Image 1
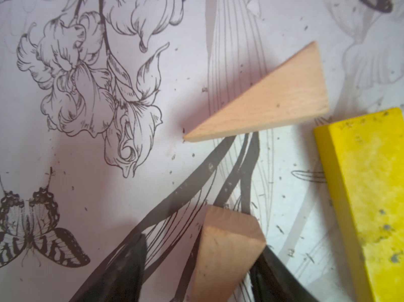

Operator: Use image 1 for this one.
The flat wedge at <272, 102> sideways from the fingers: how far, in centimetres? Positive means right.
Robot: 3.0
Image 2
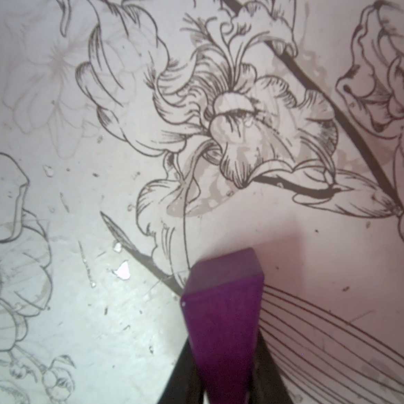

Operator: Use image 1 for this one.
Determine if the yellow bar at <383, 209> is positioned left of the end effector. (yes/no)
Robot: no
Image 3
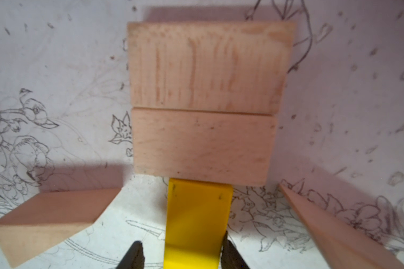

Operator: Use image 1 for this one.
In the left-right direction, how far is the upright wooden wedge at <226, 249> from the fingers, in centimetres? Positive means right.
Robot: 1.2
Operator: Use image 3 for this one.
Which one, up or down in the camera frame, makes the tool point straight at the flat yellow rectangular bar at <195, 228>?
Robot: up
